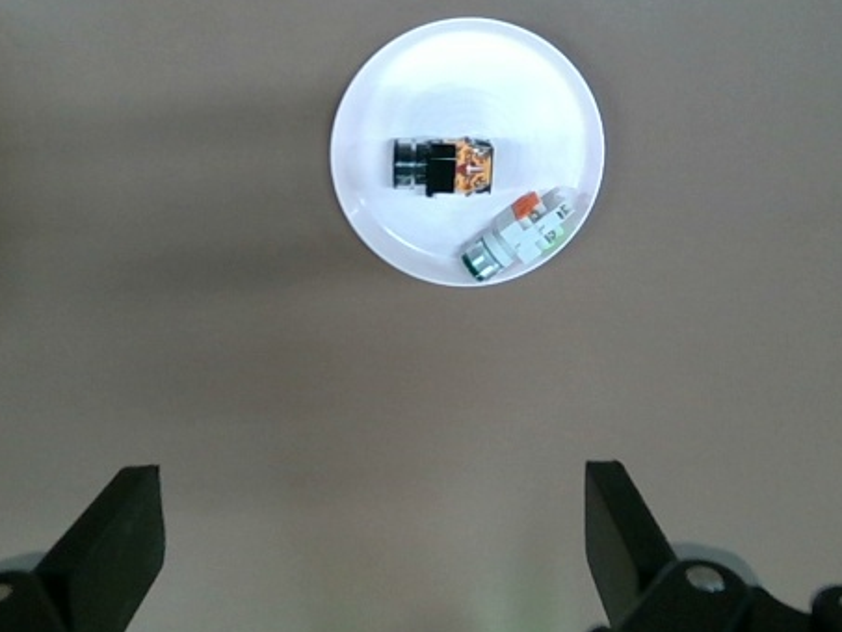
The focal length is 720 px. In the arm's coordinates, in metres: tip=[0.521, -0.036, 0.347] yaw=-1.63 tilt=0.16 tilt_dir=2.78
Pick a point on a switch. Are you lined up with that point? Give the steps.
Switch: at (441, 166)
Going straight down, the gripper lands at: (423, 172)
Error right in the image ~ 0.012 m
Error up in the image ~ 0.005 m
Image right, in the arm's axes = (cos(yaw), sin(yaw)) = (cos(-1.63), sin(-1.63)) = (-0.059, -0.998)
Image up, in the arm's axes = (-sin(yaw), cos(yaw)) = (0.998, -0.059)
Move = error right * image right + error up * image up = 0.012 * (-0.059, -0.998) + 0.005 * (0.998, -0.059) = (0.004, -0.012) m
Target = tip + move = (0.521, -0.036) + (0.004, -0.012) = (0.525, -0.048) m
Distance to move = sqrt(0.004**2 + (-0.012)**2) = 0.013 m
Lined up (within 0.02 m)? 0.013 < 0.02, so yes
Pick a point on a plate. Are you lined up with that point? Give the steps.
Plate: at (474, 75)
Going straight down, the gripper lands at: (423, 172)
Error right in the image ~ 0.034 m
Error up in the image ~ 0.061 m
Image right, in the arm's axes = (cos(yaw), sin(yaw)) = (cos(-1.63), sin(-1.63)) = (-0.059, -0.998)
Image up, in the arm's axes = (-sin(yaw), cos(yaw)) = (0.998, -0.059)
Move = error right * image right + error up * image up = 0.034 * (-0.059, -0.998) + 0.061 * (0.998, -0.059) = (0.059, -0.038) m
Target = tip + move = (0.521, -0.036) + (0.059, -0.038) = (0.580, -0.074) m
Distance to move = sqrt(0.059**2 + (-0.038)**2) = 0.070 m
Lined up (within 0.02 m)? 0.070 >= 0.02, so no
